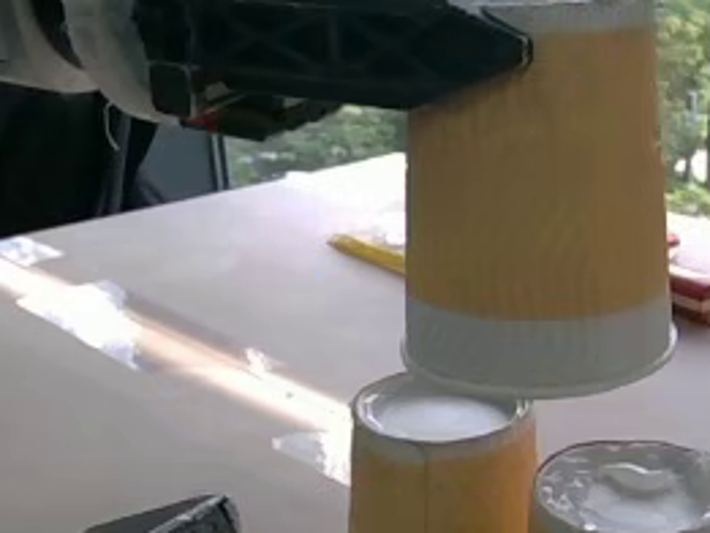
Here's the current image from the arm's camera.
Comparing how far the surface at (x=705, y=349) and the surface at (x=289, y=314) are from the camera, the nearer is the surface at (x=705, y=349).
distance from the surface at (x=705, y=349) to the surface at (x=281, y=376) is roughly 8.8 inches
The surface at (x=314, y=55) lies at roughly 10.0 inches from the camera.
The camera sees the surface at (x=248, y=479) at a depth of 17.9 inches.
